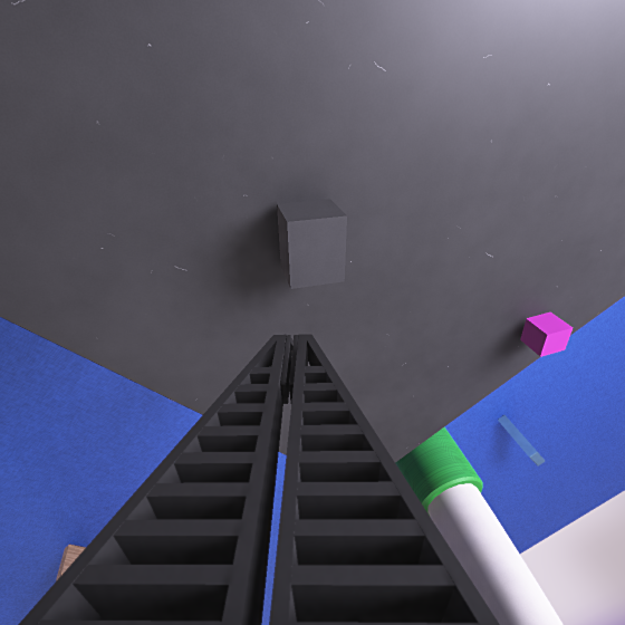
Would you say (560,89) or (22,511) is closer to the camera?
(560,89)

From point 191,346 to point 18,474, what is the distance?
1740mm

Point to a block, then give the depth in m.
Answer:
(546, 334), 0.331 m

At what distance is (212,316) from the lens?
0.865 feet

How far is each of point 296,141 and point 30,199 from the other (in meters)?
0.147

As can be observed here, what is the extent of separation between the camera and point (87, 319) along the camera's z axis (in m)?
0.241

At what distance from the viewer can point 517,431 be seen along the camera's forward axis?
2070 millimetres

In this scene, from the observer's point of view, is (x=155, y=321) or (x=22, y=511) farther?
(x=22, y=511)

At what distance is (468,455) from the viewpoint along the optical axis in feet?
7.622

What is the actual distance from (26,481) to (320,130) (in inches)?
75.54

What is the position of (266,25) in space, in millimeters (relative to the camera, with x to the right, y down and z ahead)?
(-23, -141, 182)

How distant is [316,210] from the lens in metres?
0.221

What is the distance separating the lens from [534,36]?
21.7cm

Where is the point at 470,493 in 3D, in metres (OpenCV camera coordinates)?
(0.192, 0.220, 0.450)

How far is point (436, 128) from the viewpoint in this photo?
0.232 meters

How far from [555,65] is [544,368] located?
215.3cm

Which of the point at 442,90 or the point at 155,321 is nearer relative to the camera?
the point at 442,90

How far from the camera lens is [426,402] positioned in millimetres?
383
